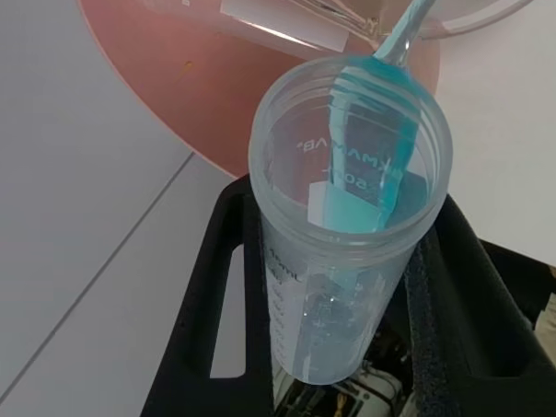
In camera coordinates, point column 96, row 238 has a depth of fifteen inches.
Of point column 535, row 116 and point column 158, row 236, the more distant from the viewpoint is point column 158, row 236.
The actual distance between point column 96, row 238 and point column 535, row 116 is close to eleven inches.
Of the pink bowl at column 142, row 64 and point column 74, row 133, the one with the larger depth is point column 74, row 133.
